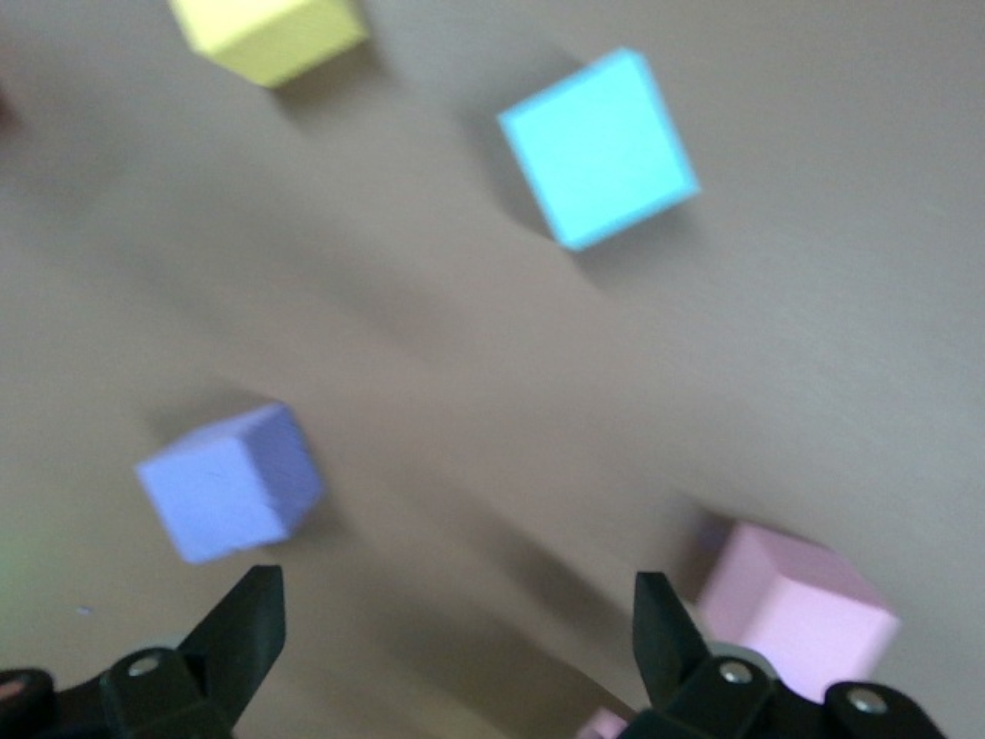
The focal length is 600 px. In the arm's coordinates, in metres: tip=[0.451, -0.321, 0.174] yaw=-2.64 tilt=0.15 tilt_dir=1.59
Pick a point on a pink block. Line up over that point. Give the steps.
Pink block: pixel (788, 599)
Where the gripper would land: (501, 414)
Gap right in the picture ≈ 0.144 m
Gap up in the picture ≈ -0.078 m
Picture right, in the arm's axes = (cos(yaw), sin(yaw)) = (cos(-2.64), sin(-2.64)) = (-0.877, -0.481)
Picture up, in the arm's axes = (-sin(yaw), cos(yaw)) = (0.481, -0.877)
Move = gap right × picture right + gap up × picture up = 0.144 × (-0.877, -0.481) + (-0.078) × (0.481, -0.877) = (-0.164, -0.001) m
Target = tip + move = (0.451, -0.321) + (-0.164, -0.001) = (0.287, -0.322) m
Distance to move = √((-0.164)² + (-0.001)²) = 0.164 m
Lined up to begin with (within 0.02 m)? 0.164 ≥ 0.02, so no
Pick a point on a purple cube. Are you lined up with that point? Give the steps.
Purple cube: pixel (234, 485)
Where the gripper would land: (501, 414)
Gap right in the picture ≈ -0.132 m
Gap up in the picture ≈ -0.020 m
Picture right, in the arm's axes = (cos(yaw), sin(yaw)) = (cos(-2.64), sin(-2.64)) = (-0.877, -0.481)
Picture up, in the arm's axes = (-sin(yaw), cos(yaw)) = (0.481, -0.877)
Move = gap right × picture right + gap up × picture up = -0.132 × (-0.877, -0.481) + (-0.020) × (0.481, -0.877) = (0.106, 0.081) m
Target = tip + move = (0.451, -0.321) + (0.106, 0.081) = (0.557, -0.240) m
Distance to move = √(0.106² + 0.081²) = 0.133 m
Lined up (within 0.02 m)? 0.133 ≥ 0.02, so no
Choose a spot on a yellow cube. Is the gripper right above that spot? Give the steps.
Yellow cube: pixel (265, 39)
Where the gripper would land: (501, 414)
Gap right in the picture ≈ -0.098 m
Gap up in the picture ≈ 0.186 m
Picture right, in the arm's axes = (cos(yaw), sin(yaw)) = (cos(-2.64), sin(-2.64)) = (-0.877, -0.481)
Picture up, in the arm's axes = (-sin(yaw), cos(yaw)) = (0.481, -0.877)
Move = gap right × picture right + gap up × picture up = -0.098 × (-0.877, -0.481) + 0.186 × (0.481, -0.877) = (0.175, -0.116) m
Target = tip + move = (0.451, -0.321) + (0.175, -0.116) = (0.626, -0.437) m
Distance to move = √(0.175² + (-0.116)²) = 0.210 m
Lined up (within 0.02 m)? 0.210 ≥ 0.02, so no
